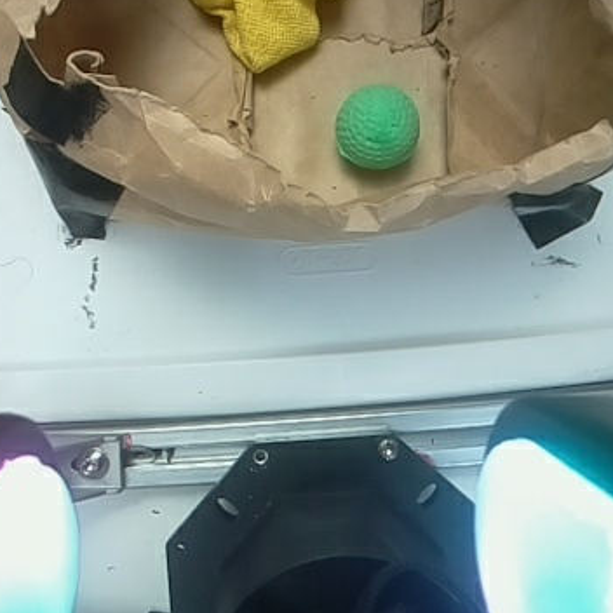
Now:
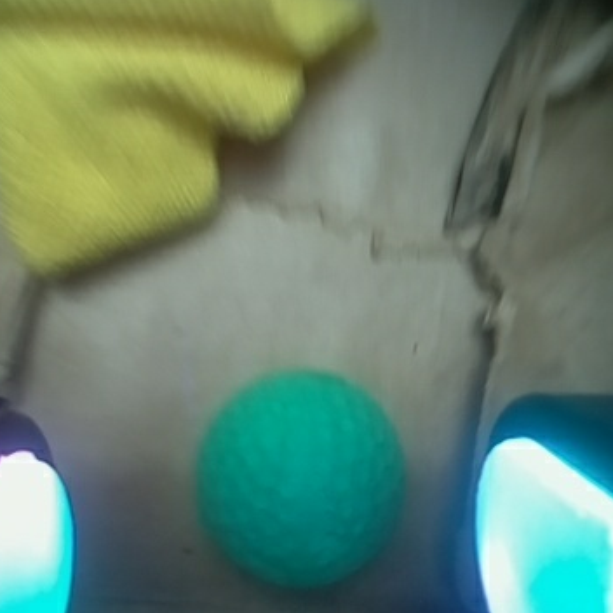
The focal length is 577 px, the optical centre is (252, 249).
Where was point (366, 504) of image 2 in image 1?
[404, 120]
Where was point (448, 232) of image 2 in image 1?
[424, 35]
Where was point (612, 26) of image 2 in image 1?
out of view
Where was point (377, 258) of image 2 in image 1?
[393, 53]
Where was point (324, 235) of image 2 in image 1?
[368, 46]
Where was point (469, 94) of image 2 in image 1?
out of view
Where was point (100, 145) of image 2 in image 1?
[277, 10]
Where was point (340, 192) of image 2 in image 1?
[372, 26]
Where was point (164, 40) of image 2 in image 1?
out of view
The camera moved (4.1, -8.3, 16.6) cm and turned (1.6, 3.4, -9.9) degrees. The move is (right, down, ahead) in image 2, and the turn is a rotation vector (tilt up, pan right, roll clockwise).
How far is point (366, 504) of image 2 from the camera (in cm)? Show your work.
Same point in image 1: (404, 120)
Lens distortion: small
Corrected for the turn = (404, 120) rotated by (-1.6, -3.4, 9.9) degrees = (385, 163)
Parallax in y = 163 - 504 = -341 px
Pixels from centre = 163 - 249 = -86 px
Depth = (focal length * move down - pixels from centre * move ahead) / parallax = (577 * (-8.3) - (-86) * 16.6) / (-341) = (-4789.1 - (-1427.6)) / (-341) = -3361.5 / (-341) = 9.9 cm
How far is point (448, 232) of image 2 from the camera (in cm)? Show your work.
Same point in image 1: (424, 35)
Lens distortion: small
Corrected for the turn = (424, 35) rotated by (-1.6, -3.4, 9.9) degrees = (418, 85)
Parallax in y = 85 - 232 = -147 px
Pixels from centre = 85 - 249 = -164 px
Depth = (focal length * move down - pixels from centre * move ahead) / parallax = (577 * (-8.3) - (-164) * 16.6) / (-147) = (-4789.1 - (-2722.4)) / (-147) = -2066.7 / (-147) = 14.1 cm
